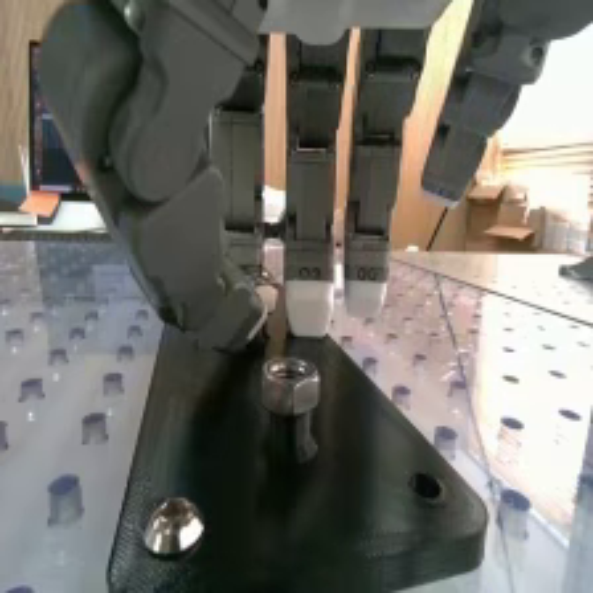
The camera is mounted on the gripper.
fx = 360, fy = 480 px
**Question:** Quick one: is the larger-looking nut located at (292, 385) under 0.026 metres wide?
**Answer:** Yes

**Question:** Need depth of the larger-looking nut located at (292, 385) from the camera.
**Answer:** 0.077 metres

